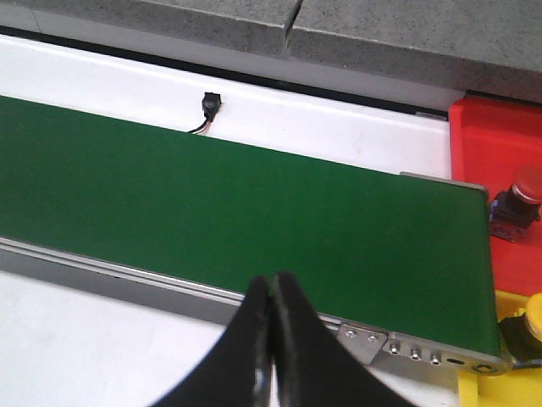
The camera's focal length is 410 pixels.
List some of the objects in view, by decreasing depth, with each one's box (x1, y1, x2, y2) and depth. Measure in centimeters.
- black cable connector: [188, 92, 221, 134], 49.9 cm
- yellow bin: [458, 292, 542, 407], 33.0 cm
- green conveyor belt: [0, 98, 500, 356], 32.0 cm

